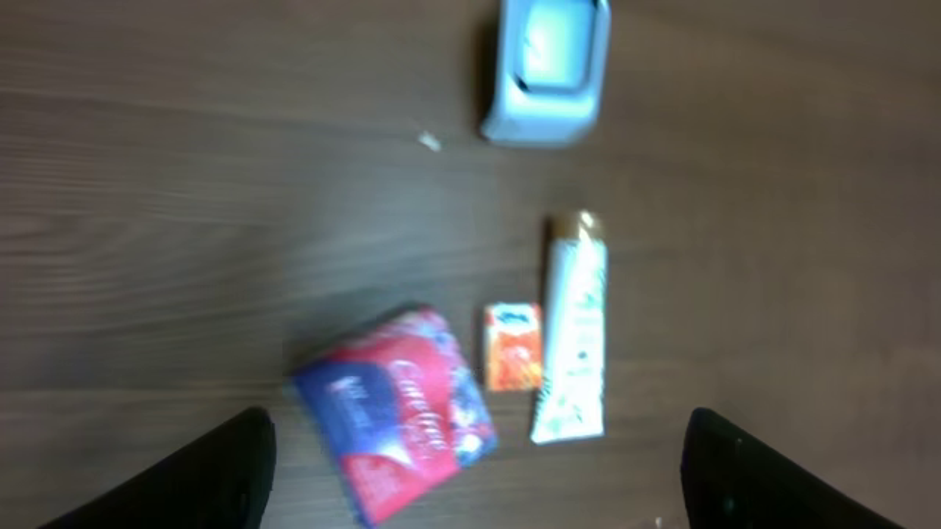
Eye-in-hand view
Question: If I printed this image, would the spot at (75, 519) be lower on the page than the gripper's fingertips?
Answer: Yes

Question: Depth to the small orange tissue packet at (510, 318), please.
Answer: About 419 mm

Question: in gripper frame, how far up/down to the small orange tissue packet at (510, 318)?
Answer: 153 mm down

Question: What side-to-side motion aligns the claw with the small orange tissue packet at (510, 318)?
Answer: 34 mm right

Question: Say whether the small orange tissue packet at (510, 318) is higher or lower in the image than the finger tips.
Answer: Higher

